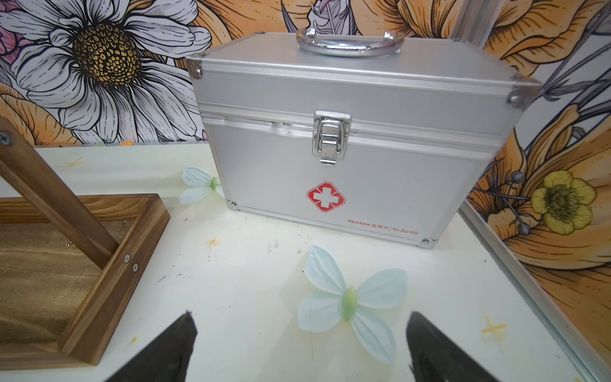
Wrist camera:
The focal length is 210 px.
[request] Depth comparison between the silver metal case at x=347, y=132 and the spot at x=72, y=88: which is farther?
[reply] The spot at x=72, y=88.
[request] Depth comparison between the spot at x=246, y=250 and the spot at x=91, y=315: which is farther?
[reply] The spot at x=246, y=250.
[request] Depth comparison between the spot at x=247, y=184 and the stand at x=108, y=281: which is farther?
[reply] The spot at x=247, y=184.
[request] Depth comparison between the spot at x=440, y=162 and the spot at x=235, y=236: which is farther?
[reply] The spot at x=235, y=236.
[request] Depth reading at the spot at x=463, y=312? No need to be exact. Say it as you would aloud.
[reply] Twenty centimetres.
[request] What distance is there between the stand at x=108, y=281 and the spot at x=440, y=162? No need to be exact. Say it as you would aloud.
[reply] Twenty-nine centimetres.
